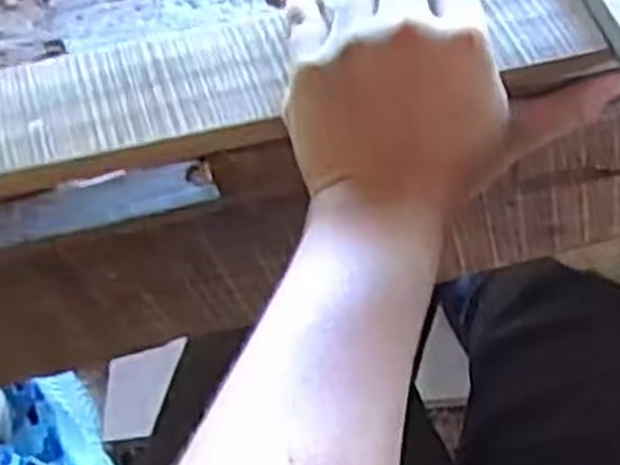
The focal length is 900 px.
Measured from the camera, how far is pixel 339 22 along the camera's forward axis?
1.231 ft

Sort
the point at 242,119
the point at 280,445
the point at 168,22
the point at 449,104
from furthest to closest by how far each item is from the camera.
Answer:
the point at 168,22, the point at 242,119, the point at 449,104, the point at 280,445

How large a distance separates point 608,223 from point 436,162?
0.577 feet

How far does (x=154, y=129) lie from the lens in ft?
1.308

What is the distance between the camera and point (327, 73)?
0.361 metres

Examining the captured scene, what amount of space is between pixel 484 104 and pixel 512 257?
15.5 centimetres

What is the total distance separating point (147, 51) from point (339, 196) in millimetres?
124

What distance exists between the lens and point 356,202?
1.179ft

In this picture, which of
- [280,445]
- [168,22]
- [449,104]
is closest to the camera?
[280,445]

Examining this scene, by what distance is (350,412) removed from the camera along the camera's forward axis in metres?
0.297

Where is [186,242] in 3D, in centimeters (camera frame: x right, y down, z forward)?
(-5.8, 0.4, 45.1)

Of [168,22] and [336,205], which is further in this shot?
[168,22]

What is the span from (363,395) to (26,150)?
19.1 centimetres

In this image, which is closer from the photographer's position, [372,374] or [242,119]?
[372,374]

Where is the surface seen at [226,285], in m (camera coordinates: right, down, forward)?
(-0.040, 0.027, 0.479)

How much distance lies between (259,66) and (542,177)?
153mm

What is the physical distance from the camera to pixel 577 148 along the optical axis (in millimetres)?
431

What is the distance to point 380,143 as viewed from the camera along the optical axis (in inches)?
13.93

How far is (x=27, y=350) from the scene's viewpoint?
1.646 feet

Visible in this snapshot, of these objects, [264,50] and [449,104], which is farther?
[264,50]

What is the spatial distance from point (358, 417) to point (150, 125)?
0.168m

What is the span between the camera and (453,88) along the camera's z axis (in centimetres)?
35.2

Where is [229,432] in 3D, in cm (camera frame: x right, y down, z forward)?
(-2.4, 6.3, 30.0)
